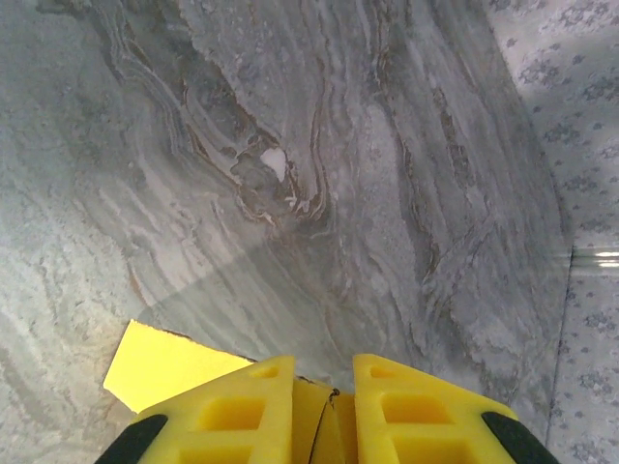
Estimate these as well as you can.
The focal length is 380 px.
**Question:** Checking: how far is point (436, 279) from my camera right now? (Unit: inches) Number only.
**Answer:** 14.2

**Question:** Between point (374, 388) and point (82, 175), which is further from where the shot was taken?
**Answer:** point (82, 175)

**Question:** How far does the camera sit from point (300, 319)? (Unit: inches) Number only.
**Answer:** 9.7

